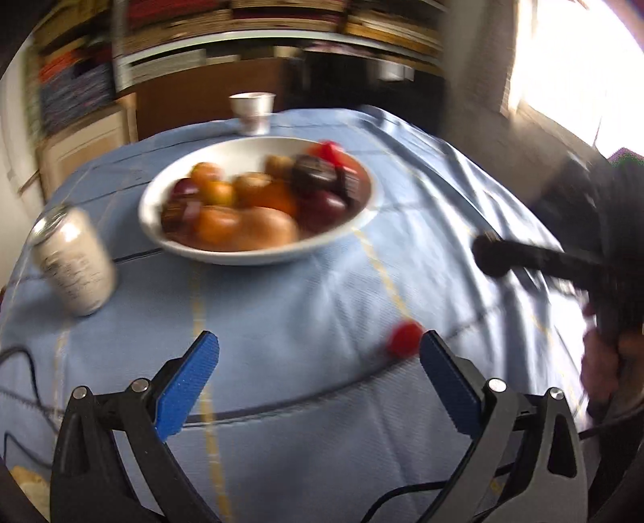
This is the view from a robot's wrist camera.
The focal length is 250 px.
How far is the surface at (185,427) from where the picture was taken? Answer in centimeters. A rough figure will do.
11

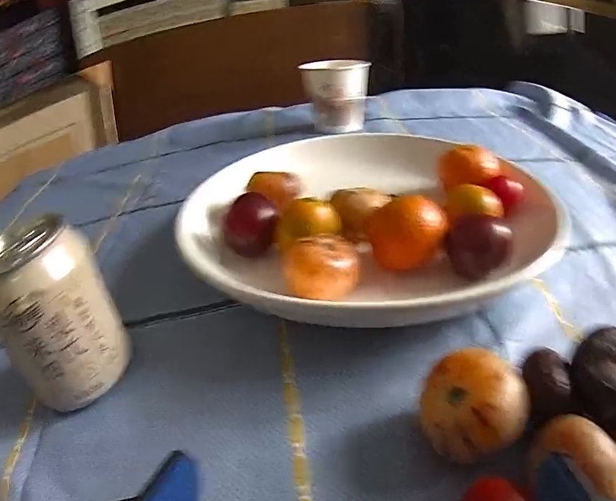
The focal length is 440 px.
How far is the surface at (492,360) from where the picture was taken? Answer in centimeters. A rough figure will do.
16

